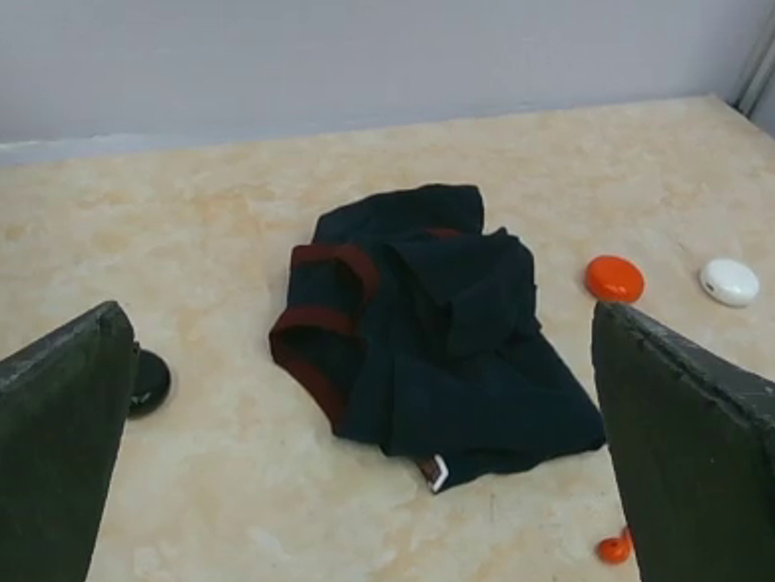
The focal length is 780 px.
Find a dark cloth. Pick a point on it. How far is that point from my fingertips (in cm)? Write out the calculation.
Where the fingertips would meet: at (363, 322), depth ≈ 14.9 cm
Dark cloth: at (409, 329), depth ≈ 52.8 cm
Ahead = object depth − fingertip depth = 52.8 − 14.9 = 37.9 cm
Right of the fingertips ≈ 3.3 cm
Down from the fingertips ≈ 5.3 cm
Distance = √(ahead² + right² + down²) = √(37.9² + 3.3² + 5.3²) = 38.4 cm
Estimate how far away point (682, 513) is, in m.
0.106
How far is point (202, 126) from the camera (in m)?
0.745
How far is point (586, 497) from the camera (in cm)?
49.7
